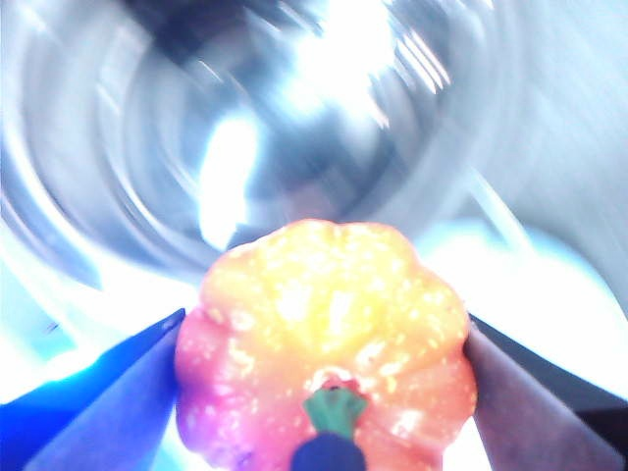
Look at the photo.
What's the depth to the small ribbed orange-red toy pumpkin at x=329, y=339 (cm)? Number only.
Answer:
9.0
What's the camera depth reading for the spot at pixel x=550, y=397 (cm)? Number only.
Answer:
8.4
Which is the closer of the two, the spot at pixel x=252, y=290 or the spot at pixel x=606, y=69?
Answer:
spot at pixel x=252, y=290
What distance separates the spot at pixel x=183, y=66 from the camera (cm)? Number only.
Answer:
28.8
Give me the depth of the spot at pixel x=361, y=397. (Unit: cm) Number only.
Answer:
9.0
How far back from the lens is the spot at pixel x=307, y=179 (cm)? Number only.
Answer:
30.8
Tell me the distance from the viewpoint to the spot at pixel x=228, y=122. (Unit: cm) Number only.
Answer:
30.8
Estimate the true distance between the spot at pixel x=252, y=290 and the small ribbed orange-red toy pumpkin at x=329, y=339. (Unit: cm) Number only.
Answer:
2.0
